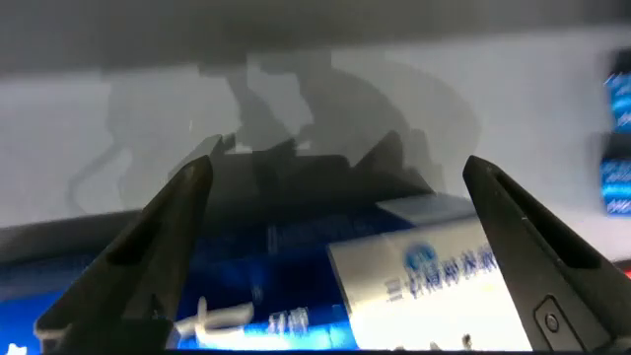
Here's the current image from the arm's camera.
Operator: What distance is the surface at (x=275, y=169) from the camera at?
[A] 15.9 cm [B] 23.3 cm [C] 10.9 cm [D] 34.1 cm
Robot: A
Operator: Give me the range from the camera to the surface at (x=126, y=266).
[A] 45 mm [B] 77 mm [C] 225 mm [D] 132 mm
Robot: B
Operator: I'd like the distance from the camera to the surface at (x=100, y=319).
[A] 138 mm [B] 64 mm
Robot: B
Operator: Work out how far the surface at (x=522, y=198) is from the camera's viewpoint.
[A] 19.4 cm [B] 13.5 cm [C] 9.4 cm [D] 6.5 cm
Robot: C
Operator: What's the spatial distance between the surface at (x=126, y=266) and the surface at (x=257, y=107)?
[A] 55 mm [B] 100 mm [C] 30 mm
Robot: B
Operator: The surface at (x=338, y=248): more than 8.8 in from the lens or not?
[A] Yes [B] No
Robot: B
